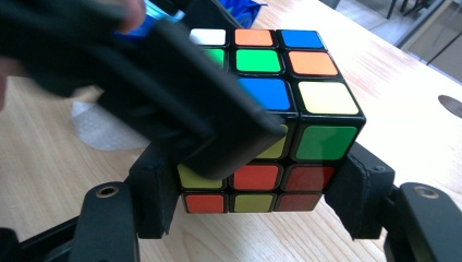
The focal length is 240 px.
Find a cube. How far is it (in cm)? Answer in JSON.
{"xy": [304, 98], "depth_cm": 6.6}
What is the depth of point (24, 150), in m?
0.151
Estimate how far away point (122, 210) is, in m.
0.057
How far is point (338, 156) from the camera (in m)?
0.076
